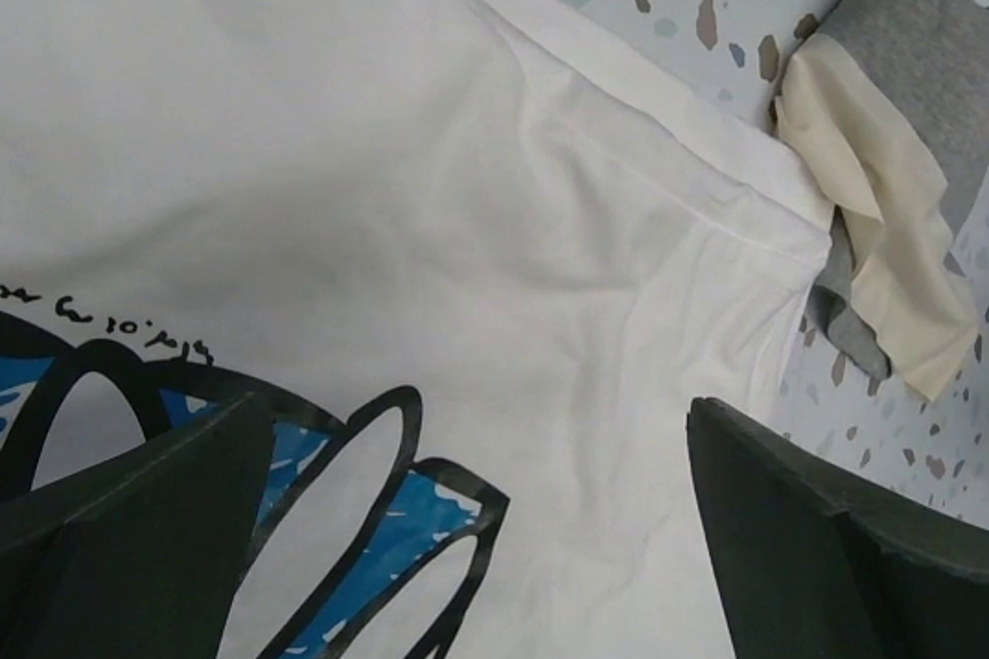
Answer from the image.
- Suppose someone pokes the grey fabric at [954, 63] so it slides left in the picture; does it go away from the centre or toward the centre of the frame?
- Toward the centre
- To push the grey fabric at [954, 63] off the nearer of the photo's left and right edges, which side of it do I poke, left or right?
- Left
